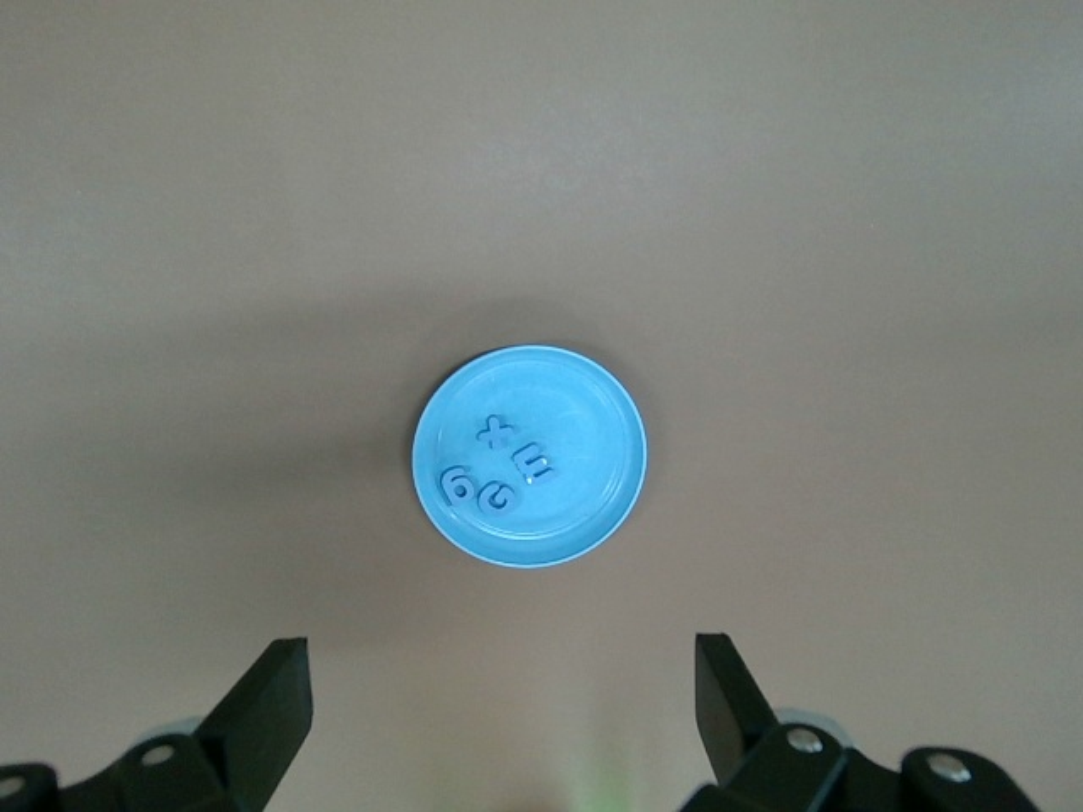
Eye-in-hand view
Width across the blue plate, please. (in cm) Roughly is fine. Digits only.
19
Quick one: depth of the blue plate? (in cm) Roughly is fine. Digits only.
56
